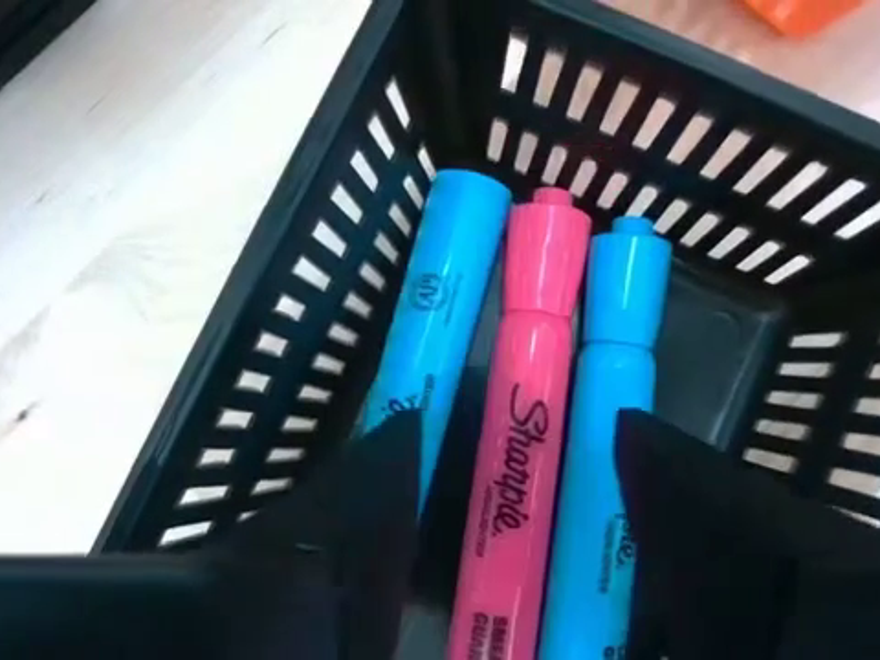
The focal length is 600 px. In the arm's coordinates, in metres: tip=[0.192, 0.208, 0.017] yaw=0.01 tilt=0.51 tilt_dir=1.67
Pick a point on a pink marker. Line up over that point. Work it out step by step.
Pink marker: at (521, 440)
Where the gripper would land: (523, 438)
Gap right in the image ≈ -0.001 m
Gap up in the image ≈ 0.000 m
Image right, in the arm's axes = (cos(yaw), sin(yaw)) = (cos(0.01), sin(0.01)) = (1.000, 0.010)
Image up, in the arm's axes = (-sin(yaw), cos(yaw)) = (-0.010, 1.000)
Move = gap right * image right + gap up * image up = -0.001 * (1.000, 0.010) + 0.000 * (-0.010, 1.000) = (-0.001, 0.000) m
Target = tip + move = (0.192, 0.208) + (-0.001, 0.000) = (0.191, 0.208) m
Length of the move = sqrt((-0.001)^2 + 0.000^2) = 0.001 m
Lined up already (within 0.02 m)? 0.001 < 0.02, so yes
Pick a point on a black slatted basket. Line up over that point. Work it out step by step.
Black slatted basket: at (303, 312)
Where the gripper would land: (523, 438)
Gap right in the image ≈ -0.041 m
Gap up in the image ≈ 0.023 m
Image right, in the arm's axes = (cos(yaw), sin(yaw)) = (cos(0.01), sin(0.01)) = (1.000, 0.010)
Image up, in the arm's axes = (-sin(yaw), cos(yaw)) = (-0.010, 1.000)
Move = gap right * image right + gap up * image up = -0.041 * (1.000, 0.010) + 0.023 * (-0.010, 1.000) = (-0.041, 0.023) m
Target = tip + move = (0.192, 0.208) + (-0.041, 0.023) = (0.151, 0.231) m
Length of the move = sqrt((-0.041)^2 + 0.023^2) = 0.047 m
Lined up already (within 0.02 m)? 0.047 >= 0.02, so no
